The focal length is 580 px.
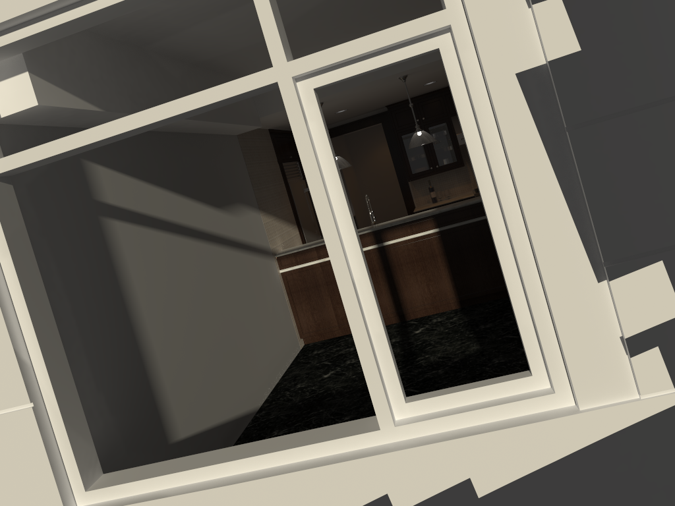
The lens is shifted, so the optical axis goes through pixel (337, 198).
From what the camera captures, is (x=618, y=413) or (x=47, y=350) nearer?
(x=618, y=413)

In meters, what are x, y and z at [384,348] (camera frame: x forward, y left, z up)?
(2.51, -0.20, -0.65)

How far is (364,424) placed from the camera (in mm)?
2580

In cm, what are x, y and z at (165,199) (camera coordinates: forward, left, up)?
(446, 132, -1)

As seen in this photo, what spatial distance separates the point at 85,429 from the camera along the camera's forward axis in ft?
9.35

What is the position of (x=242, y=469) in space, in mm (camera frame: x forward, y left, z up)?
(2598, 425, -1212)

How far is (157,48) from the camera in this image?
4218 mm

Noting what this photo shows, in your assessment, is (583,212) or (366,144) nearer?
(583,212)

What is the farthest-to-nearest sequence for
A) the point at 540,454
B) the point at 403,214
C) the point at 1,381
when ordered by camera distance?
1. the point at 403,214
2. the point at 1,381
3. the point at 540,454

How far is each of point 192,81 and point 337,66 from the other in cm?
270

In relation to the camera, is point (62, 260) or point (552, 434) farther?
point (62, 260)

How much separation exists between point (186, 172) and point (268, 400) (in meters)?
2.14

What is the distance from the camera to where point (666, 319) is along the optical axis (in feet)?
7.20

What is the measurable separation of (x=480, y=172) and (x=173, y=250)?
107 inches

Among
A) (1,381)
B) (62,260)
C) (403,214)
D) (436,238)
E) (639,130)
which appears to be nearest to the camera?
(639,130)

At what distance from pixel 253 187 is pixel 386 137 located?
3595 millimetres

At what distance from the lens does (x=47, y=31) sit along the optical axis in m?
2.60

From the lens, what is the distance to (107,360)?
3.30 meters

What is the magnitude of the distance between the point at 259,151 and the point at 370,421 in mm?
4825

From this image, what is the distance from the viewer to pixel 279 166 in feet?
25.1

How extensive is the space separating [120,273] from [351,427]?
186cm

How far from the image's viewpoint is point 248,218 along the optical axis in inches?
238

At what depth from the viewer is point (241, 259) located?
558 cm
